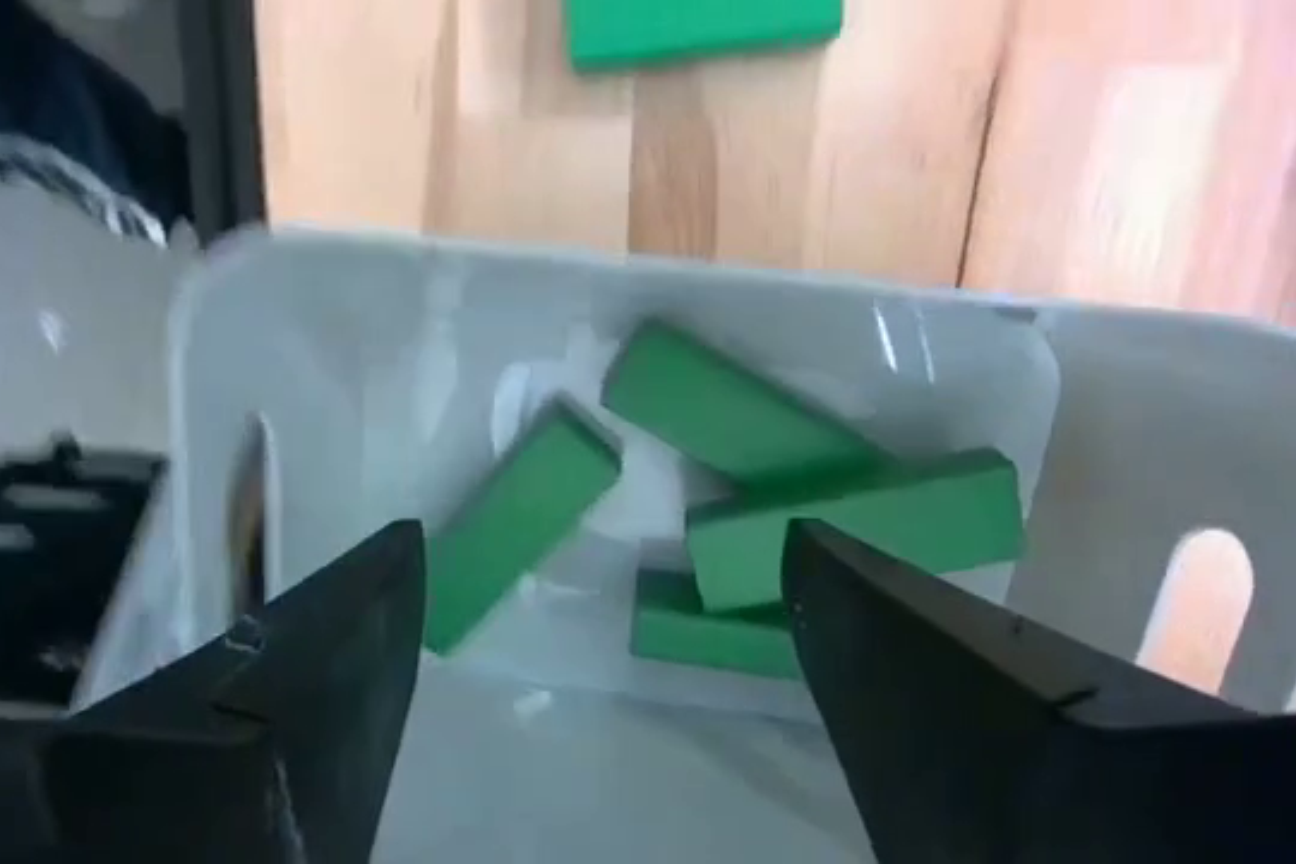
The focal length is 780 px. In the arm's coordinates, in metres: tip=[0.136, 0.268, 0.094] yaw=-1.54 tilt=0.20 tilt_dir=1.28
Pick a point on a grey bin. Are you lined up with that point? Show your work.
Grey bin: at (217, 313)
Spot straight below the gripper: (660, 401)
Error right in the image ≈ -0.076 m
Error up in the image ≈ 0.028 m
Image right, in the arm's axes = (cos(yaw), sin(yaw)) = (cos(-1.54), sin(-1.54)) = (0.031, -1.000)
Image up, in the arm's axes = (-sin(yaw), cos(yaw)) = (1.000, 0.031)
Move = error right × image right + error up × image up = -0.076 × (0.031, -1.000) + 0.028 × (1.000, 0.031) = (0.026, 0.077) m
Goal = tip + move = (0.136, 0.268) + (0.026, 0.077) = (0.162, 0.345) m
Distance to move = √(0.026² + 0.077²) = 0.081 m
Lined up (within 0.02 m)? 0.081 ≥ 0.02, so no
